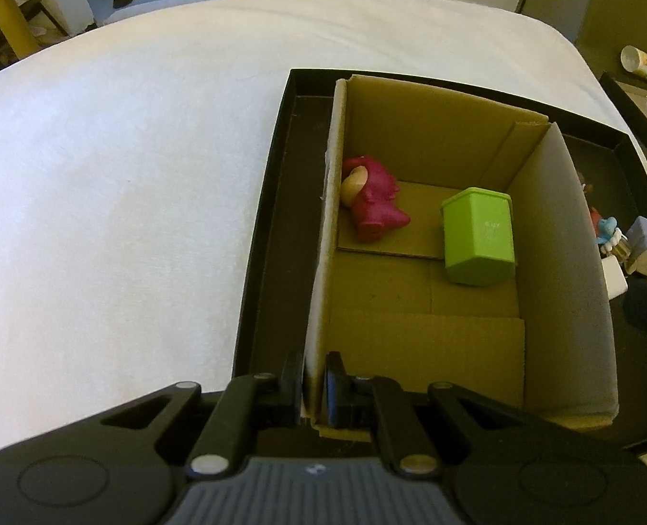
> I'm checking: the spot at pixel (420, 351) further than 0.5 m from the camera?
no
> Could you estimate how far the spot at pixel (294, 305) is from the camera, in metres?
Close to 0.240 m.
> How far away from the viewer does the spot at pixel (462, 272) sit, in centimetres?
I'd say 22.0 cm.
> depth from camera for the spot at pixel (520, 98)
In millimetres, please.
Estimated at 299 mm.
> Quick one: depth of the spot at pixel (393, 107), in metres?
The camera is 0.210 m from the spot at pixel (393, 107).
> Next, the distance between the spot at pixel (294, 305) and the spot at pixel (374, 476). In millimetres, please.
approx 189 mm
